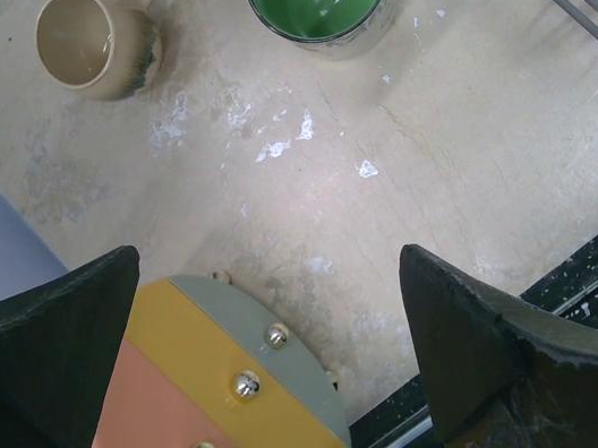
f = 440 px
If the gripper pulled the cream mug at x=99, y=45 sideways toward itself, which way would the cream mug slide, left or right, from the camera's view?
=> right
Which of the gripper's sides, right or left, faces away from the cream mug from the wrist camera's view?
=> right
